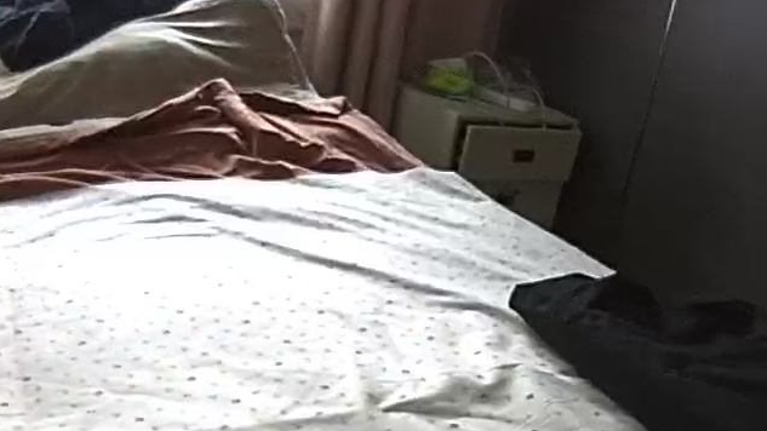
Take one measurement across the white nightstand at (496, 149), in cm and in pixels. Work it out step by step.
Actual span ~ 48.6 cm
Opposite edges: (397, 115), (568, 175)
Span in the image = sqrt((568 - 397)**2 + (175 - 115)**2) = 181 px
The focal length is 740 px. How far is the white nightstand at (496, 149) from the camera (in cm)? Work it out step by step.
Distance from the camera = focal length * actual span / span in the image = 740 * 48.6 / 181 = 198.7 cm
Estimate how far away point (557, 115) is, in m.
1.95
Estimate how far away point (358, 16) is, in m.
1.82
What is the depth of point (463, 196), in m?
1.14
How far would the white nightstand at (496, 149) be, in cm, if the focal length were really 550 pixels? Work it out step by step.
Distance from the camera = focal length * actual span / span in the image = 550 * 48.6 / 181 = 147.7 cm
